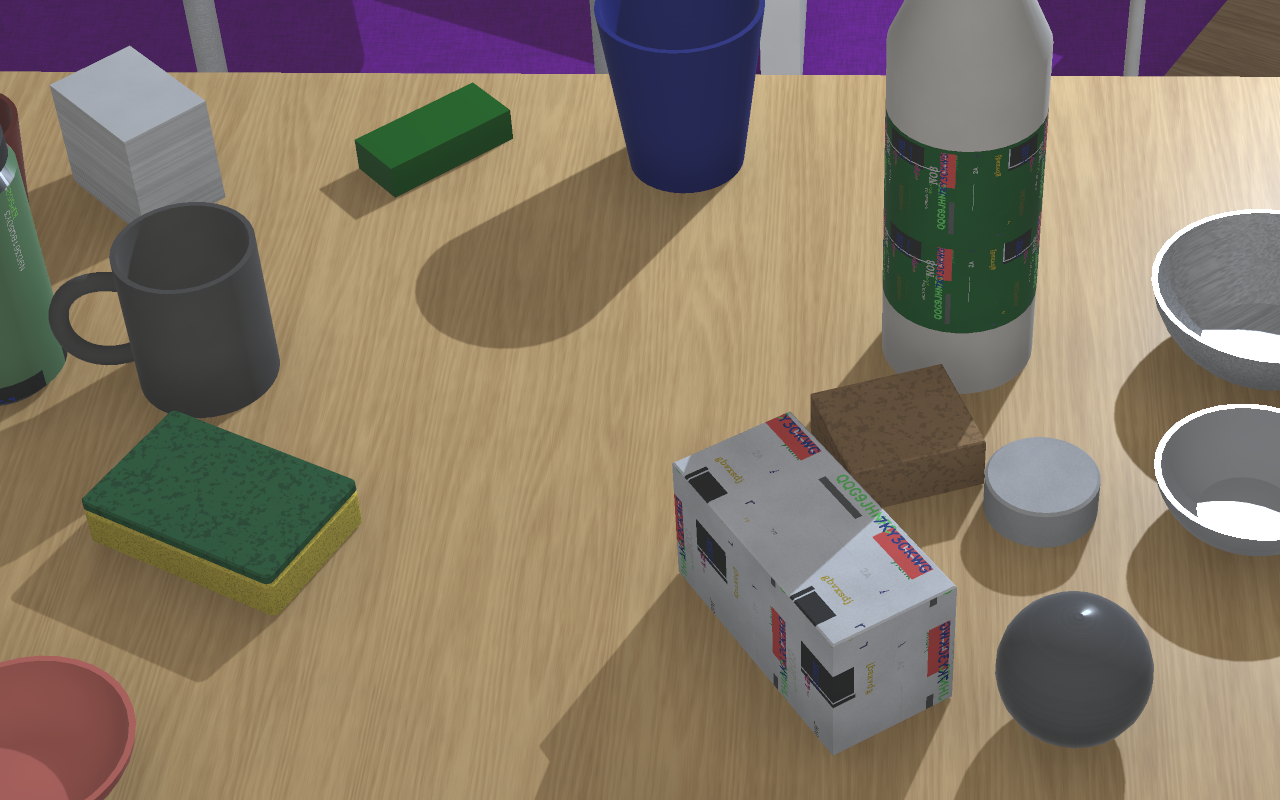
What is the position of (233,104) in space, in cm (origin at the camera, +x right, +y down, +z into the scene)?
(-23.7, -17.2, 147.2)

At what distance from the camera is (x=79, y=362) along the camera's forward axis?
130.9cm

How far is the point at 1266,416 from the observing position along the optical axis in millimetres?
1192

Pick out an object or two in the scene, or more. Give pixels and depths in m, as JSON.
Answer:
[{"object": "box", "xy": [815, 581], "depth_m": 1.069}, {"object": "ball", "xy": [1074, 669], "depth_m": 1.043}]

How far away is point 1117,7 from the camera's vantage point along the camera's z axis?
2662mm

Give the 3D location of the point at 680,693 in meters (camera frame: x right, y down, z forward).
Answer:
(0.018, 0.130, 1.121)

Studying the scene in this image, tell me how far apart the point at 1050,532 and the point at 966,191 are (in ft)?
0.534

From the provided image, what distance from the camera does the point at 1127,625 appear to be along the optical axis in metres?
1.058

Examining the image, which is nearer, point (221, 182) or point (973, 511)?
point (973, 511)

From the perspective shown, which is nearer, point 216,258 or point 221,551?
point 221,551

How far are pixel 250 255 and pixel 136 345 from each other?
7.7cm

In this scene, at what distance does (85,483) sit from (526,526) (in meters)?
0.223

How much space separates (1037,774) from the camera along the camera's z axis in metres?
1.077

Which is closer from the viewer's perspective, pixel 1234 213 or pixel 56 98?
pixel 1234 213

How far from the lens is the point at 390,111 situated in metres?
1.459

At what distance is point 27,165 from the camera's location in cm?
143.8

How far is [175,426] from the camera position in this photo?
122.7 centimetres

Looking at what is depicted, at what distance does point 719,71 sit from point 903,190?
0.175 metres
